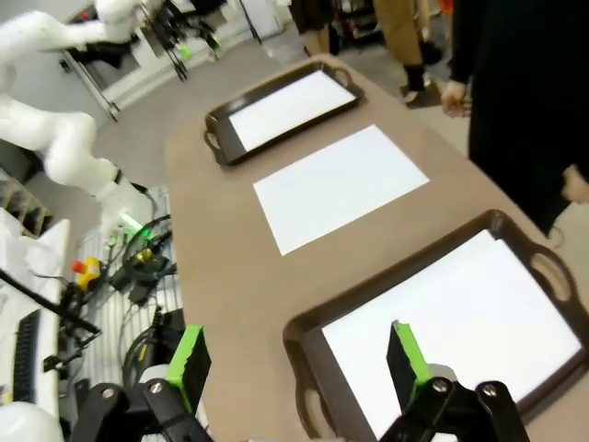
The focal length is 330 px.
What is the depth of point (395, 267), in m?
0.460
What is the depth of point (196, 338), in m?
0.122
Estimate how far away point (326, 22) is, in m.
2.110
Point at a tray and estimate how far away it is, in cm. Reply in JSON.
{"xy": [317, 373], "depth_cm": 42.4}
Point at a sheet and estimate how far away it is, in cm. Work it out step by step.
Pixel: (352, 177)
Endpoints: (267, 219), (403, 152)
Size in the image = sqrt((403 - 267)^2 + (219 - 152)^2) = 152 px
Physical size: about 29.5 cm
Distance from the camera = focal length * physical size / size in the image = 330 * 29.5 / 152 = 64.0 cm
